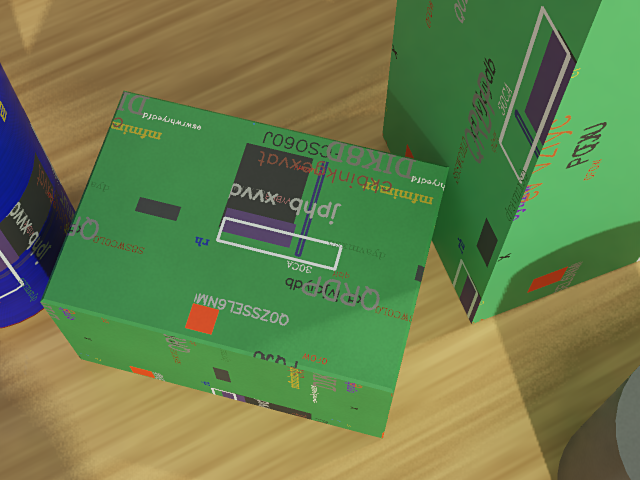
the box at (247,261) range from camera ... 0.267 m
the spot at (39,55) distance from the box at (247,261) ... 0.130 m
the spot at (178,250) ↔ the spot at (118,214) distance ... 0.019 m
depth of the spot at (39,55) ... 0.351 m
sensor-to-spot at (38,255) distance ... 0.287 m
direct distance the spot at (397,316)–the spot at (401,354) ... 0.010 m
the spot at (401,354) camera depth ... 0.258 m
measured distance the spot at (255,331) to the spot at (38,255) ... 0.069 m
